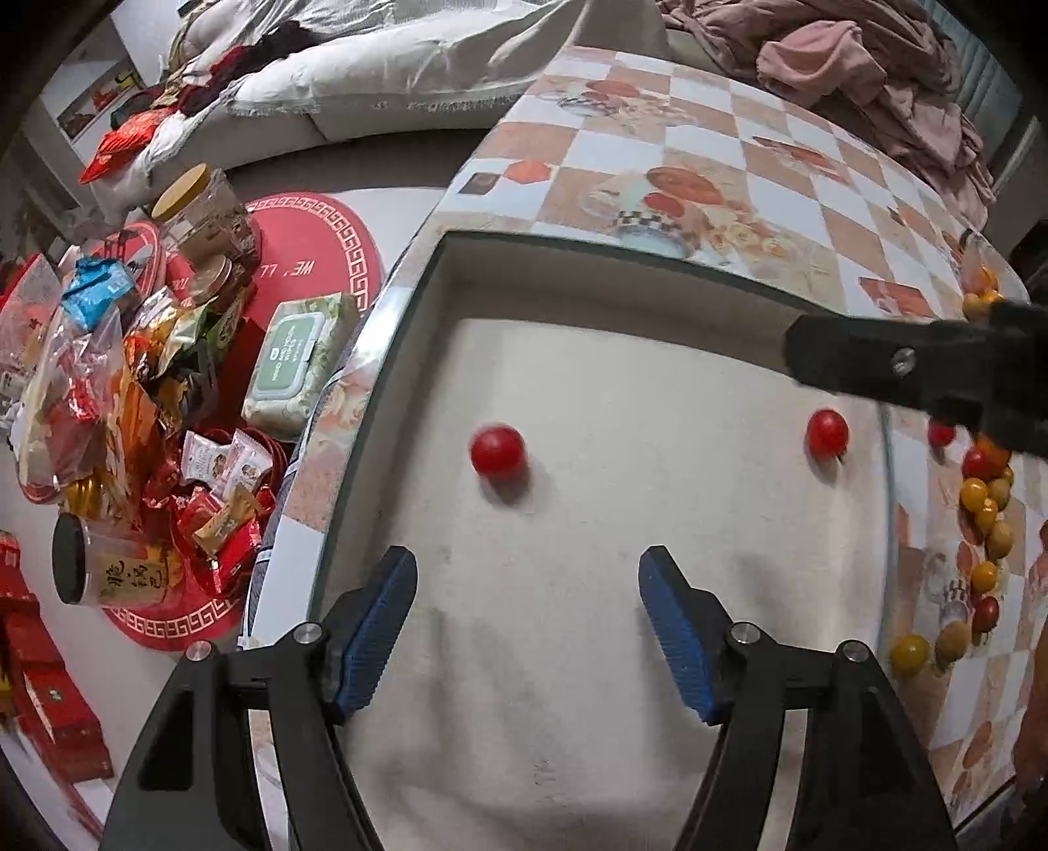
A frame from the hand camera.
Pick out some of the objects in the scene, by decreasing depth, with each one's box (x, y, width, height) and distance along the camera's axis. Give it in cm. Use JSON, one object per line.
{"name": "red candy wrapper", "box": [177, 486, 45, 56], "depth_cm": 30.6}
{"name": "white shallow box", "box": [317, 234, 576, 617], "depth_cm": 16.4}
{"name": "red cherry tomato", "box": [470, 425, 56, 54], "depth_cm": 14.2}
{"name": "red cherry tomato", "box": [806, 408, 43, 52], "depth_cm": 13.8}

